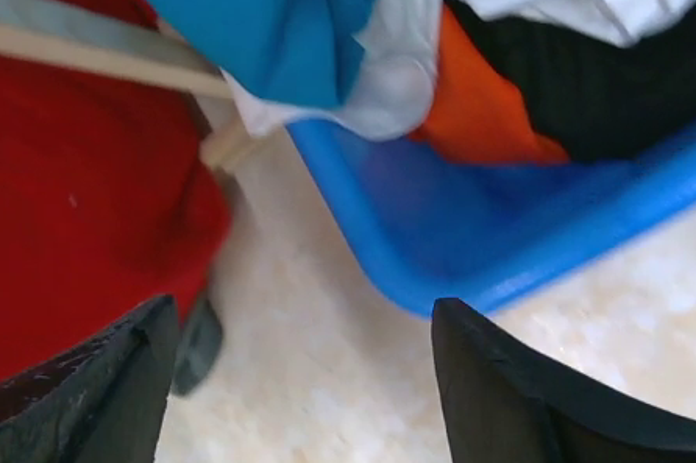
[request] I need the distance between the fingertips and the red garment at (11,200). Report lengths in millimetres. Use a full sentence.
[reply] The red garment at (11,200) is located 170 millimetres from the end effector's fingertips.
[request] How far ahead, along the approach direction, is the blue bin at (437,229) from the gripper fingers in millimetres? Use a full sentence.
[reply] The fingertips would draw even with the blue bin at (437,229) after a forward move of 109 millimetres.
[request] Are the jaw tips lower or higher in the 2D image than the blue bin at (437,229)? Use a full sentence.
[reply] In the 2D image, the jaw tips appear lower than the blue bin at (437,229).
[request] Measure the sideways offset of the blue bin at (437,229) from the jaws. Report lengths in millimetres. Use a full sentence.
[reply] Measured sideways from the fingers, the position of the blue bin at (437,229) is 60 millimetres right.
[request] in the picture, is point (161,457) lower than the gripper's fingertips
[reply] Yes.
